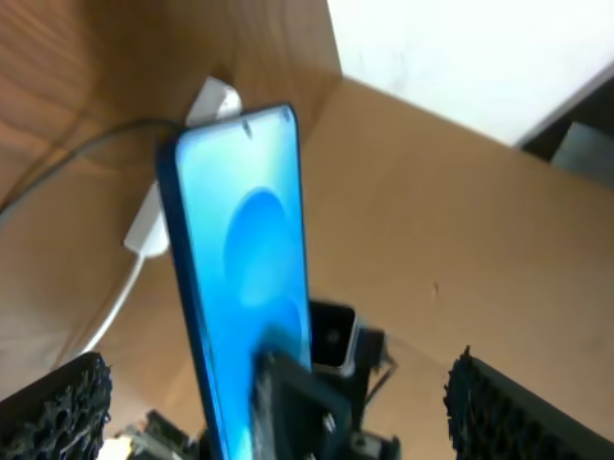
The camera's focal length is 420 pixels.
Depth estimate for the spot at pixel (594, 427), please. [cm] roughly 70 centimeters
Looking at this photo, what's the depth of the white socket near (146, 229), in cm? roughly 44 centimeters
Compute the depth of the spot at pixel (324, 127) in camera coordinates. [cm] roughly 85 centimeters
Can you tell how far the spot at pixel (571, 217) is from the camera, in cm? roughly 74 centimeters
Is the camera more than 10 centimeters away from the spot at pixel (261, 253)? yes
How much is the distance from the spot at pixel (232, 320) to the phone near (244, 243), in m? roughly 0.03 meters
